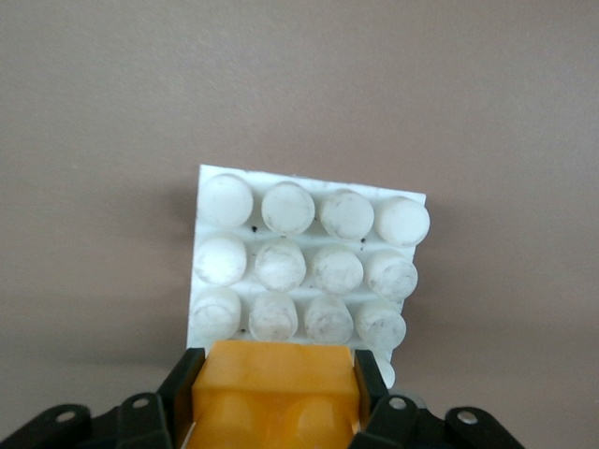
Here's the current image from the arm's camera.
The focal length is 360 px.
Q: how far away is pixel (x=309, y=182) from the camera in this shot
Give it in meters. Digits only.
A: 0.188
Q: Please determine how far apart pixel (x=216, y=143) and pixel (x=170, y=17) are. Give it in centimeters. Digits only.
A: 6.5
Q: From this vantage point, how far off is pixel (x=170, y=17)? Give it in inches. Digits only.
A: 7.1
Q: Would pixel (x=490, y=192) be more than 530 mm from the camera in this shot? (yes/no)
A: No.
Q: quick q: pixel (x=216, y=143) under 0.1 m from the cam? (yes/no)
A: No.
